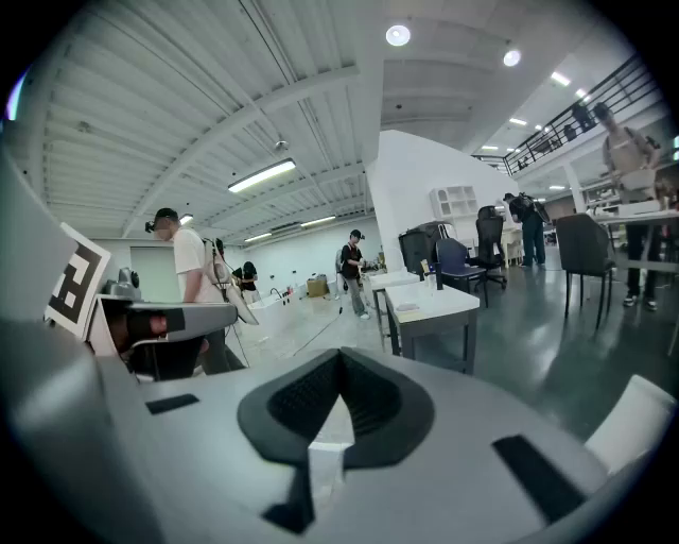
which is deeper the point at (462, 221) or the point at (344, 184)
The point at (344, 184).
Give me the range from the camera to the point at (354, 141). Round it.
7 feet.
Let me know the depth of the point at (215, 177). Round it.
7 feet.
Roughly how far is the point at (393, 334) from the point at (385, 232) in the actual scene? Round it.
5 feet.
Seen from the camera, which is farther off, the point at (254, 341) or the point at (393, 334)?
The point at (254, 341).
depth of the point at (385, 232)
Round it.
8 feet.
